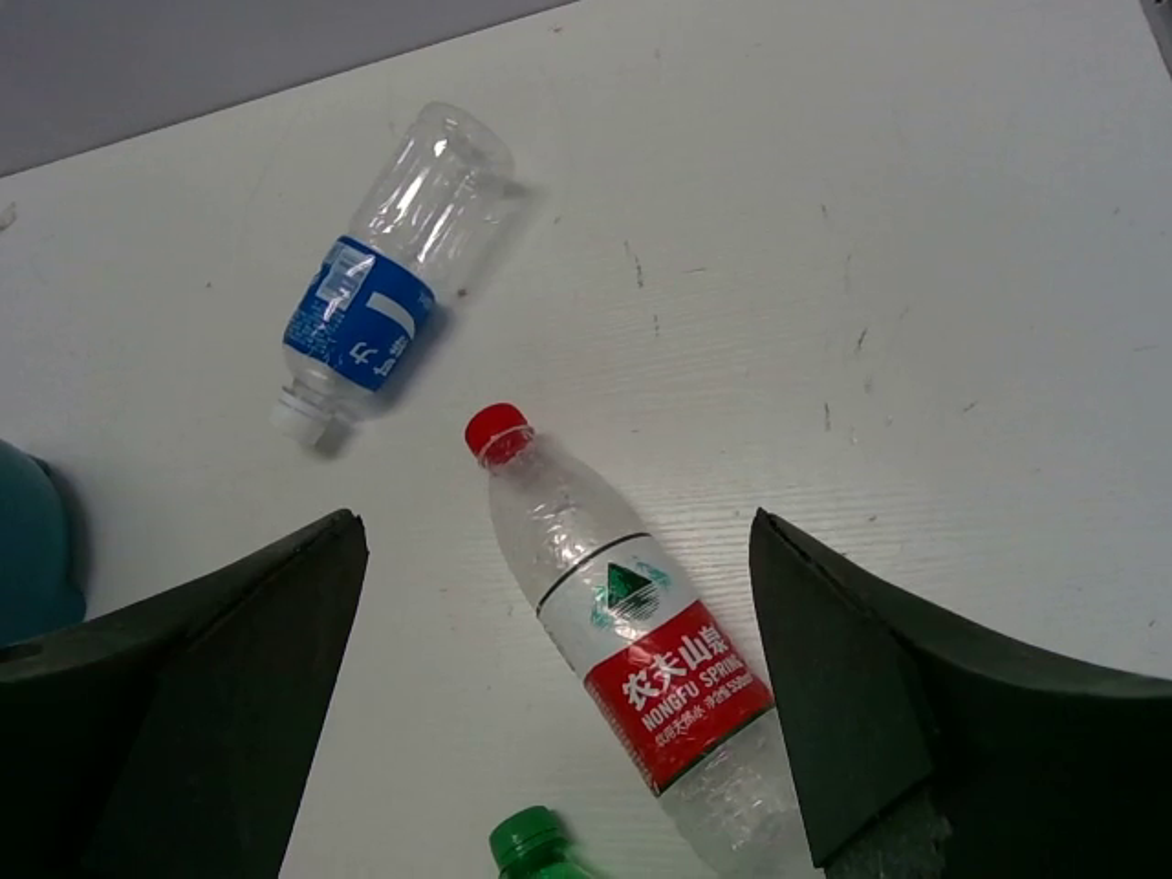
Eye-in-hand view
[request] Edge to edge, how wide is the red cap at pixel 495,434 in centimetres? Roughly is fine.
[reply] 3cm.
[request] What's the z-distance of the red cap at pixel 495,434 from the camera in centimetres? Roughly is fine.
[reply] 36cm.
